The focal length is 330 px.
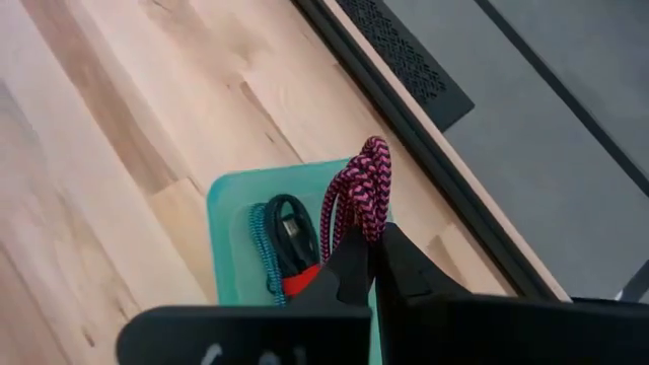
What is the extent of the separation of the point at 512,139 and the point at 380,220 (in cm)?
150.1

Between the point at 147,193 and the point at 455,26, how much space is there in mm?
1620

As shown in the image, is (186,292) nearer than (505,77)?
Yes

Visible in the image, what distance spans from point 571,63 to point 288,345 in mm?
2048

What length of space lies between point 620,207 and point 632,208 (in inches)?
2.38

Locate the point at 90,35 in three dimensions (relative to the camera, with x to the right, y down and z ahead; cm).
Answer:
(-22.1, -13.8, 30.1)

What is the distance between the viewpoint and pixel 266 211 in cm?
25.0

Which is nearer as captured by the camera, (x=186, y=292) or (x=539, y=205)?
(x=186, y=292)

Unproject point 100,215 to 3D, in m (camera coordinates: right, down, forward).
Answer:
(-0.183, 0.025, 0.260)

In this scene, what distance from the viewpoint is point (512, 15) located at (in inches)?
63.85

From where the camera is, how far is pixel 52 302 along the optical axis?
0.238 meters

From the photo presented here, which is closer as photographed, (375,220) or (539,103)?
(375,220)

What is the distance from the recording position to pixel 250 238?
27.3 centimetres

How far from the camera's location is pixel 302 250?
251 millimetres

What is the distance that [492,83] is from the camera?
4.754 feet

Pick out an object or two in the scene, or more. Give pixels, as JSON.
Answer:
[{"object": "light blue cable", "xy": [266, 248]}]

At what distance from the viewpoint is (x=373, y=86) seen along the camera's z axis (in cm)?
32.2

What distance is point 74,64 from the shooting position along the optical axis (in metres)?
0.291
